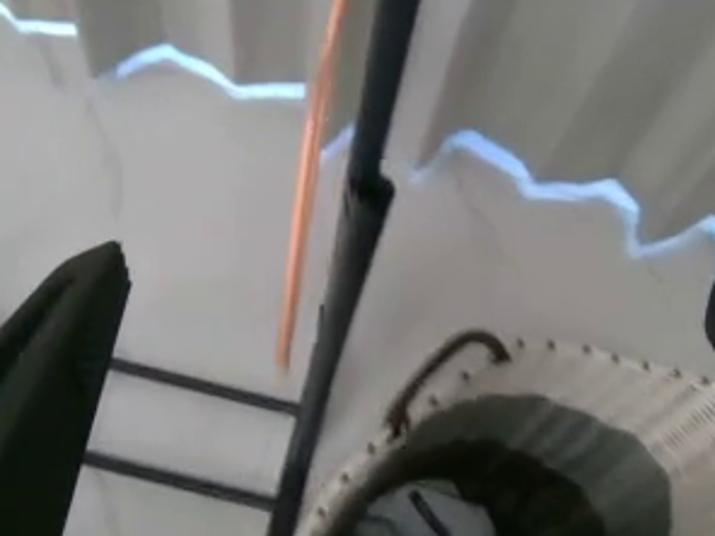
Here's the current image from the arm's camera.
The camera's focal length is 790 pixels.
How far from the camera would you say the spot at pixel <269, 109> is (meters)? approximately 1.41 m
How far from the camera would you say the spot at pixel <675, 288> is (meters)? approximately 1.35 m
How far from the camera would you say the spot at pixel <416, 196> is (meters)? approximately 1.37 m
How far from the camera would you say the spot at pixel <281, 37> is (meters)? approximately 1.30 m
How far from the camera would you say the spot at pixel <583, 114> is (meters)? approximately 1.22 m
How far from the camera would you say the spot at pixel <549, 121> is (meters)? approximately 1.27 m
From where this photo was taken, how far away is the spot at pixel <71, 85> (meters)? approximately 1.38 m
In the actual world, the spot at pixel <583, 114> is how far from the spot at pixel <416, 196> (meters)? approximately 0.31 m
